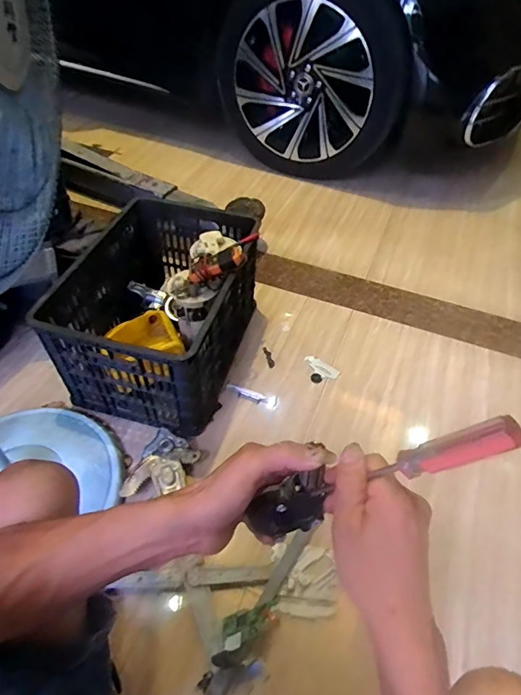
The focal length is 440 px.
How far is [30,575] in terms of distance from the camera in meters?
0.34

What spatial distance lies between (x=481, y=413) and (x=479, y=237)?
77.6 centimetres

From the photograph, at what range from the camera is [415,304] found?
4.228 feet

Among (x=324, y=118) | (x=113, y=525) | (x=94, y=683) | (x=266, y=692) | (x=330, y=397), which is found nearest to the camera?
(x=113, y=525)

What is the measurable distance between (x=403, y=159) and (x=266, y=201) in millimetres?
541

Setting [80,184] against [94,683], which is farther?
[80,184]

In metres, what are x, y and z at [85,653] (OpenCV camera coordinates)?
(-0.166, 0.291, 0.422)

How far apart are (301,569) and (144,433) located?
1.392 ft

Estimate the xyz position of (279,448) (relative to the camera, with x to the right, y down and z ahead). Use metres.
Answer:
(0.016, 0.082, 0.360)

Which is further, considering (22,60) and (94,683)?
(94,683)

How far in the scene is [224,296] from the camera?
90.1 centimetres

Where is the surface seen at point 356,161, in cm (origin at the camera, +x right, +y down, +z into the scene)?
(35.9, -69.5, 166.2)

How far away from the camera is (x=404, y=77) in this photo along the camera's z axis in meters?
1.45

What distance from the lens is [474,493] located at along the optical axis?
870 mm

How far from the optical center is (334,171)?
1713 millimetres

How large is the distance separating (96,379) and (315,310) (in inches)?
24.73

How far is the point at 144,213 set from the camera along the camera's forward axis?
44.23 inches

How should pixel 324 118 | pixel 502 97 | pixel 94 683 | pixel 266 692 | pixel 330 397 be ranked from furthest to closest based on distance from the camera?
1. pixel 324 118
2. pixel 502 97
3. pixel 330 397
4. pixel 266 692
5. pixel 94 683

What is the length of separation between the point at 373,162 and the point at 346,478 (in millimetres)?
1592

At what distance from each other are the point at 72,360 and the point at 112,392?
0.349 ft

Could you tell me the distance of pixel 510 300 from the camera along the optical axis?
1310 mm

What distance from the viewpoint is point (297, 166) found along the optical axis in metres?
1.76

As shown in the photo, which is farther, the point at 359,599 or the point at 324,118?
the point at 324,118
